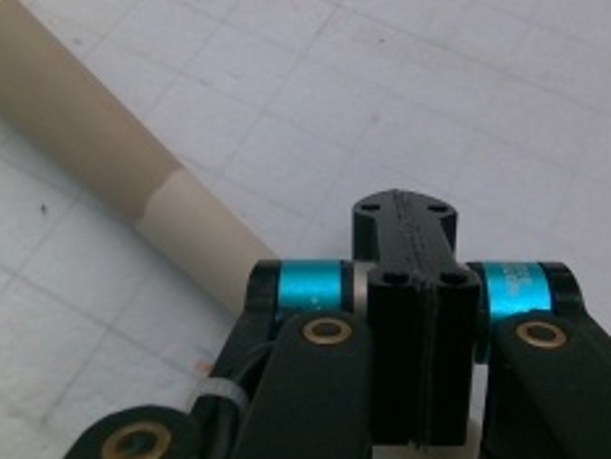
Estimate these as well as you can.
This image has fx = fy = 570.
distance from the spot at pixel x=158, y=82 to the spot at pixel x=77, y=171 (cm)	3.1
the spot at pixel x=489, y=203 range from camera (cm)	12.4
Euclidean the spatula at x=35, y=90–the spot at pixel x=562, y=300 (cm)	11.1
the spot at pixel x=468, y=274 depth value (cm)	7.3
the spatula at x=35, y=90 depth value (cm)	12.4
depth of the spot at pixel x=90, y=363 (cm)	11.2
